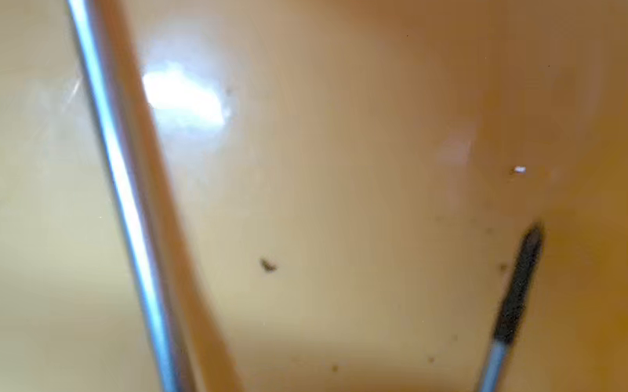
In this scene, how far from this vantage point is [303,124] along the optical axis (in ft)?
0.259

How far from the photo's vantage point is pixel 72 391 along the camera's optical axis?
0.276ft

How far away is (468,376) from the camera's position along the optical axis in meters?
0.091

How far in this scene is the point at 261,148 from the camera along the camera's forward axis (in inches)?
3.11

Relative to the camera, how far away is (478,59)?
3.11 inches

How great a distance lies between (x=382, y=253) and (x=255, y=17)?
37 millimetres

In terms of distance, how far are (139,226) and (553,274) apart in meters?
0.063

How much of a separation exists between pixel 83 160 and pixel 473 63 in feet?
0.187

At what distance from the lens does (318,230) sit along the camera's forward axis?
0.083 meters

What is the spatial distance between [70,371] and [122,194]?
0.032 metres

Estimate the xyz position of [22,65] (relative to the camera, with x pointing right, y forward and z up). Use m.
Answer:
(-0.042, 0.072, 0.017)

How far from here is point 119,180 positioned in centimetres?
7.4

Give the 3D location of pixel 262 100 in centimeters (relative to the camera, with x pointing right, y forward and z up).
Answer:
(-0.8, 7.7, 1.3)

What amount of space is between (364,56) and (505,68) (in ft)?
0.064

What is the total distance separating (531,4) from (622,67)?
0.050 feet

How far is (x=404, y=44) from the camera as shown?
78 millimetres

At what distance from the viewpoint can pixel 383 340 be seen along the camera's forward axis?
8.8 cm

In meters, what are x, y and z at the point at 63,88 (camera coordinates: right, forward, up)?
(-0.036, 0.074, 0.014)
